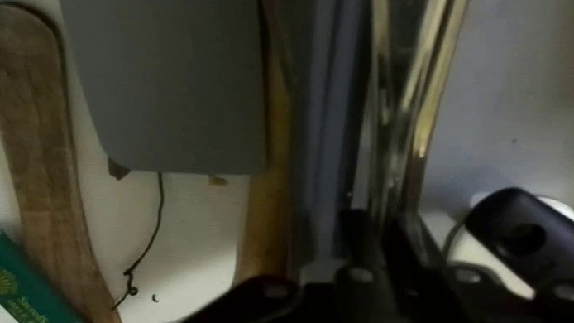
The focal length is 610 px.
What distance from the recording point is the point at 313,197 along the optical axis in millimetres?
155

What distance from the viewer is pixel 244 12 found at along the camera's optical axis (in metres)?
0.166

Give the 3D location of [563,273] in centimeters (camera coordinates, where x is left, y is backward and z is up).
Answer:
(-8.9, -19.7, -3.6)

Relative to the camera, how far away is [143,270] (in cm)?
25.4

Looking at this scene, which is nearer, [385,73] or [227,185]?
[385,73]

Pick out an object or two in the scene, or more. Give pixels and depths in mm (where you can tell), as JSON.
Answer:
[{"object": "wooden handle", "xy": [30, 110], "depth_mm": 202}, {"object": "grey spatula", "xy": [162, 36], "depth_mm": 171}, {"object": "black handle", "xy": [547, 252], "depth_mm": 194}, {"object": "green tube", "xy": [17, 292], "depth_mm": 241}, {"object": "spoon handle", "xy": [447, 18]}]

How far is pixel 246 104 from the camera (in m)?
0.184

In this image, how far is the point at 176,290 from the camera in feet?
0.859

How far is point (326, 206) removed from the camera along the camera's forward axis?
15.6 cm

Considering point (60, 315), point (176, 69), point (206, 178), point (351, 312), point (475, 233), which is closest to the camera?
point (351, 312)

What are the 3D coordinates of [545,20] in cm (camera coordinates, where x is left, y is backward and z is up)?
(-7.3, -17.6, 4.0)

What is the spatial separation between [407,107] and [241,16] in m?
0.054

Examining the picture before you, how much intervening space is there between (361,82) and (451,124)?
68mm

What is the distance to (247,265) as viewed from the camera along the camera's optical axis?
0.802 ft

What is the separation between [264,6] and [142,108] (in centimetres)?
5.0

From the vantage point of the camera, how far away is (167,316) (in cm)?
27.4

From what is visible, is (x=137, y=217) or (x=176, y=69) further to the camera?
(x=137, y=217)

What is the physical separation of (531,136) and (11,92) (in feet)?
0.561
